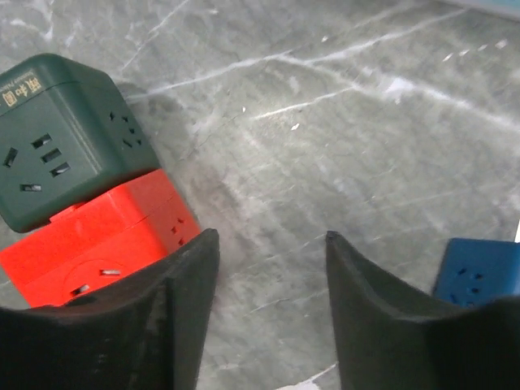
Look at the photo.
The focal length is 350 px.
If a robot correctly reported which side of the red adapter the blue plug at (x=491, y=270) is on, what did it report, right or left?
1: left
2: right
2: right
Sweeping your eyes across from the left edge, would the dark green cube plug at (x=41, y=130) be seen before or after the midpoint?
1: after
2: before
2: before
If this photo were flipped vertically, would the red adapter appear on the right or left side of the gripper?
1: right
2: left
2: left
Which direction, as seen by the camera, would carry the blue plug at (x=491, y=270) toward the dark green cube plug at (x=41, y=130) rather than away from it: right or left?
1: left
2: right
1: left
